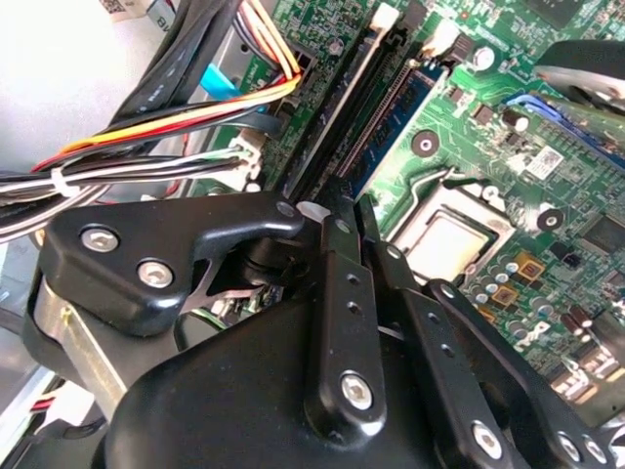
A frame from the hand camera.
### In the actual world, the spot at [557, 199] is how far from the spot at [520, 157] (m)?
0.030 m.

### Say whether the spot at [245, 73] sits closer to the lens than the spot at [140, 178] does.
No.

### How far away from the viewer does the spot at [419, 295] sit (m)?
0.104 m.

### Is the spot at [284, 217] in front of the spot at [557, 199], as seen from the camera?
Yes.

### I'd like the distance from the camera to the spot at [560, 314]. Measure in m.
0.214 m.

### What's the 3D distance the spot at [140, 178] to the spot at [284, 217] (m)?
0.049 m.

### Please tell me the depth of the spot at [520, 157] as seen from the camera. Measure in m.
0.171 m.

